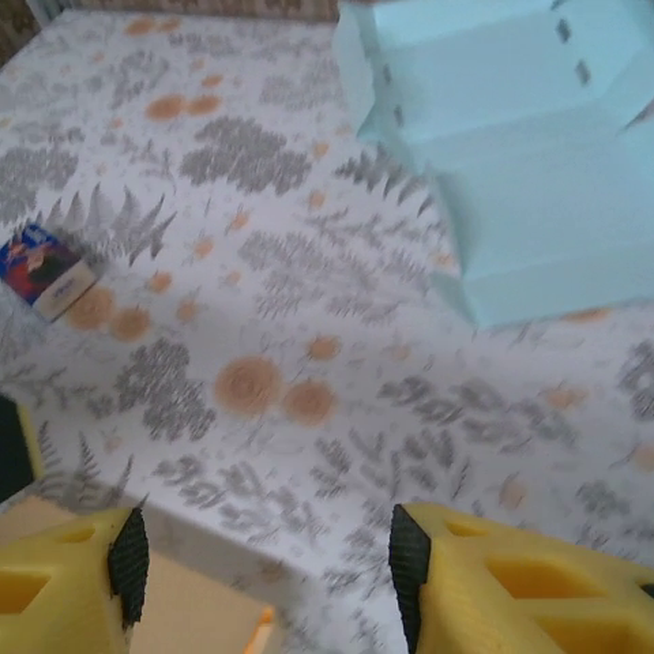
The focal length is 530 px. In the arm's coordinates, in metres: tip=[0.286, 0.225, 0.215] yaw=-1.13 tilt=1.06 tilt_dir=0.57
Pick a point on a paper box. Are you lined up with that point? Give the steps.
Paper box: pixel (457, 82)
Where the gripper would land if lowered straight down: (359, 632)
Error right in the picture: about 0.128 m
Error up in the picture: about 0.389 m
Picture right, in the arm's axes = (cos(yaw), sin(yaw)) = (cos(-1.13), sin(-1.13)) = (0.427, -0.904)
Picture up, in the arm's axes = (-sin(yaw), cos(yaw)) = (0.904, 0.427)
Move = error right * picture right + error up * picture up = 0.128 * (0.427, -0.904) + 0.389 * (0.904, 0.427) = (0.406, 0.050) m
Target = tip + move = (0.286, 0.225) + (0.406, 0.050) = (0.692, 0.275) m
Length of the move = sqrt(0.406^2 + 0.050^2) = 0.409 m
Lined up (within 0.02 m)? 0.409 >= 0.02, so no
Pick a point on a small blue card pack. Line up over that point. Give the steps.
Small blue card pack: pixel (36, 265)
Where the gripper would land if lowered straight down: (359, 632)
Error right in the picture: about -0.210 m
Error up in the picture: about 0.245 m
Picture right, in the arm's axes = (cos(yaw), sin(yaw)) = (cos(-1.13), sin(-1.13)) = (0.427, -0.904)
Picture up, in the arm's axes = (-sin(yaw), cos(yaw)) = (0.904, 0.427)
Move = error right * picture right + error up * picture up = -0.210 * (0.427, -0.904) + 0.245 * (0.904, 0.427) = (0.132, 0.294) m
Target = tip + move = (0.286, 0.225) + (0.132, 0.294) = (0.418, 0.519) m
Length of the move = sqrt(0.132^2 + 0.294^2) = 0.322 m
Lined up already (within 0.02 m)? 0.322 >= 0.02, so no
